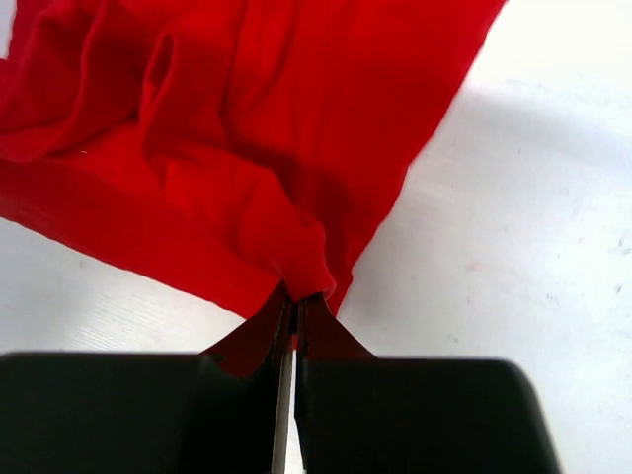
Relative to the spot at pixel [86, 363], how far back does the spot at pixel [570, 212] sit? I need it in centimeters.
Answer:
16.2
How far away from the viewer does the spot at pixel [518, 83] sit? I need it in centimeters.
Answer:
17.5
Find the depth of the spot at pixel [589, 30]. I need it in centimeters.
Answer:
16.1
Check: the spot at pixel [222, 140] nearer than 40 cm to camera? (Y/N)
Answer:
Y
